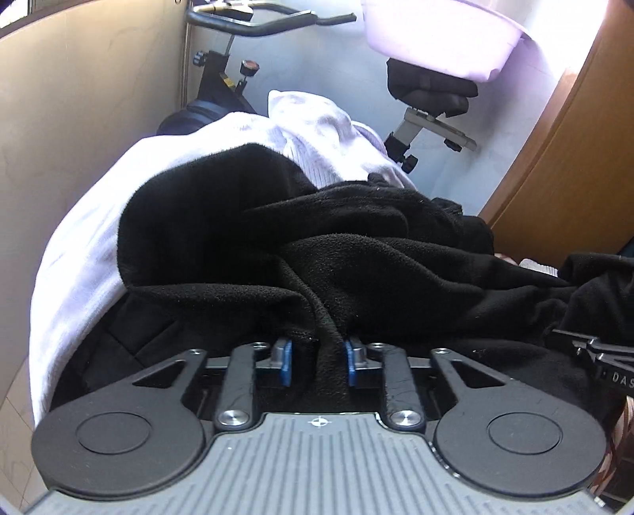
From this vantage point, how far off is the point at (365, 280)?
14.2 cm.
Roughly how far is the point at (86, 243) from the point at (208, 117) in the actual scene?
72.5 cm.
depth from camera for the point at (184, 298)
11.8 cm.
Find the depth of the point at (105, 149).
82.9 cm.
